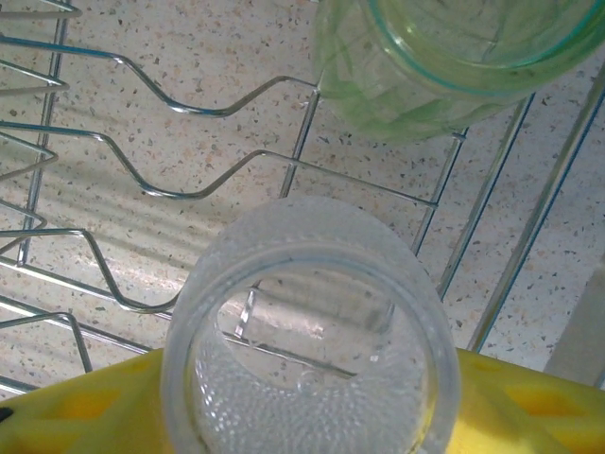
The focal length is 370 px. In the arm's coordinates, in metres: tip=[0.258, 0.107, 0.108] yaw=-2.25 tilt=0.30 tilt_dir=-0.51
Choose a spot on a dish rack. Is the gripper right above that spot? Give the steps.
Dish rack: at (34, 222)
Spot straight below the gripper: (309, 368)
Error right in the image ≈ -0.153 m
Error up in the image ≈ 0.023 m
Image right, in the arm's axes = (cos(yaw), sin(yaw)) = (cos(-2.25), sin(-2.25)) = (-0.628, -0.778)
Image up, in the arm's axes = (-sin(yaw), cos(yaw)) = (0.778, -0.628)
Move = error right * image right + error up * image up = -0.153 * (-0.628, -0.778) + 0.023 * (0.778, -0.628) = (0.114, 0.105) m
New position = tip + move = (0.258, 0.107) + (0.114, 0.105) = (0.372, 0.212) m
Length of the move = sqrt(0.114^2 + 0.105^2) = 0.155 m
Lined up (within 0.02 m)? 0.155 >= 0.02, so no
